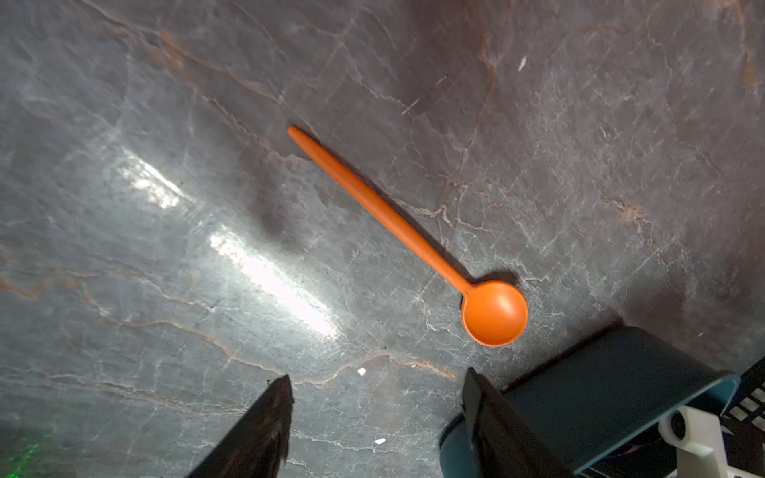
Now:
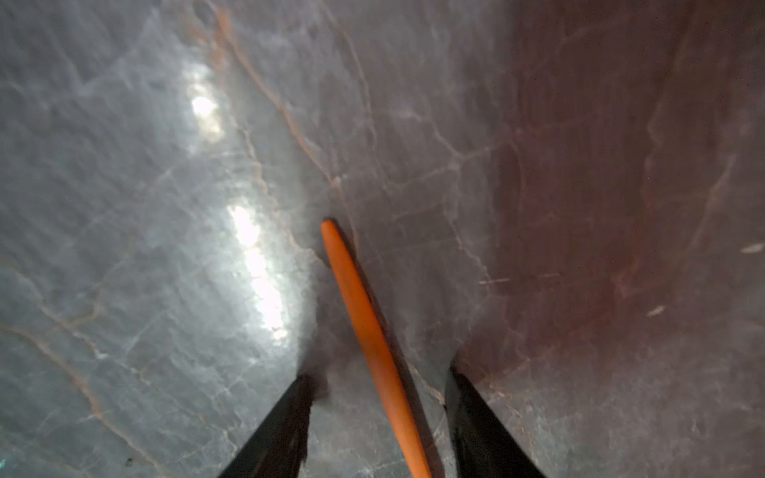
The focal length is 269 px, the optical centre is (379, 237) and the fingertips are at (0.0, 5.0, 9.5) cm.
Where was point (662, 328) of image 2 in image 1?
[534, 73]
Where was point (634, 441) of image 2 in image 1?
[573, 168]
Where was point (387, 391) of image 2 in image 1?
[395, 228]
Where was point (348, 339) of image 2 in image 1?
[349, 204]
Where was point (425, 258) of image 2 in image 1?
[361, 117]
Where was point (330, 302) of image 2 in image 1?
[323, 184]
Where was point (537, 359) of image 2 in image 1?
[471, 145]
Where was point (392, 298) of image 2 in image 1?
[358, 157]
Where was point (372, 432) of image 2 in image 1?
[403, 265]
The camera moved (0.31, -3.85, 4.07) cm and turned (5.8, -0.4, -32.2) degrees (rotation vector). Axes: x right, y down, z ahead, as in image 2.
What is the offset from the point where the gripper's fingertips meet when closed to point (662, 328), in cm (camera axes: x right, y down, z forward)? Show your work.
Same point in image 1: (534, 73)
Lens distortion: small, but non-square pixels can throw off triangulation
Depth by eye ~ 9.0 cm
Right of the camera ~ 9.5 cm
Down from the camera ~ 2.9 cm
From the fingertips = (right, down, depth) - fingertips = (9.5, 2.9, 9.0) - (0.0, 5.0, 9.5) = (9.5, -2.1, -0.5) cm
Between the fingers? no
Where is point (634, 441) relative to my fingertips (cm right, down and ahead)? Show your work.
Same point in image 1: (573, 168)
Lens distortion: small, but non-square pixels can throw off triangulation
Depth by eye ~ 11.6 cm
Right of the camera ~ 11.1 cm
Down from the camera ~ 8.3 cm
From the fingertips = (right, down, depth) - fingertips = (11.1, 8.3, 11.6) - (0.0, 5.0, 9.5) = (11.1, 3.3, 2.1) cm
Between the fingers? no
